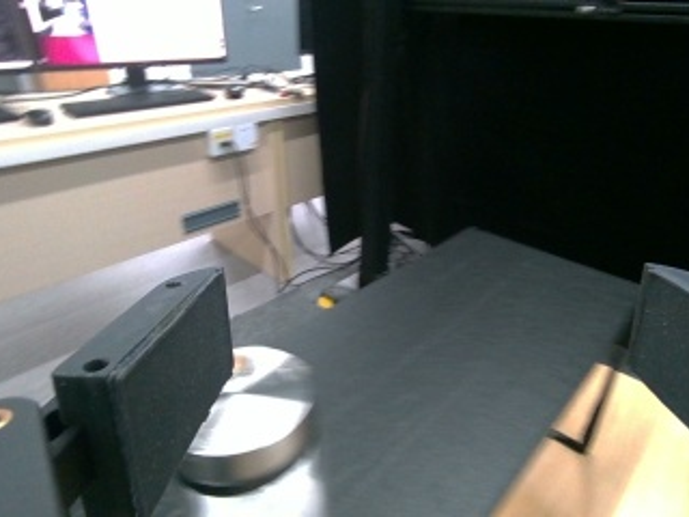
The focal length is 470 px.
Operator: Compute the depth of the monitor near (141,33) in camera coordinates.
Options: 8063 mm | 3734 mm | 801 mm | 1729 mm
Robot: 1729 mm
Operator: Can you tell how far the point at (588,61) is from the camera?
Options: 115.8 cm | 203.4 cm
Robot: 115.8 cm
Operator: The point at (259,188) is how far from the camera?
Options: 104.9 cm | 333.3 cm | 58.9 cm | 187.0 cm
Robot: 187.0 cm
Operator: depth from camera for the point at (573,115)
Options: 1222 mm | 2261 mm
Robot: 1222 mm
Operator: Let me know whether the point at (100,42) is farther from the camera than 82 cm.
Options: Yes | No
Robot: Yes
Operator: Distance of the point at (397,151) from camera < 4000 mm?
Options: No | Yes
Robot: Yes
